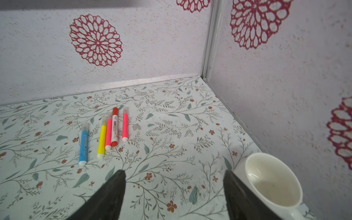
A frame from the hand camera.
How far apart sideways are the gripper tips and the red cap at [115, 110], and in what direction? left by 19.9 cm
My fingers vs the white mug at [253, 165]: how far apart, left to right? right by 16.1 cm
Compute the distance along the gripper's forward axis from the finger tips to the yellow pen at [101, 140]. 20.2 cm
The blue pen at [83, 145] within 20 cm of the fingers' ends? no
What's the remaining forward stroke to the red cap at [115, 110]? 31.0 cm
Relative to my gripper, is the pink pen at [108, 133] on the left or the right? left
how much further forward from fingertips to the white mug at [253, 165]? 10.9 cm
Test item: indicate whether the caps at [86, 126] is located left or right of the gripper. left
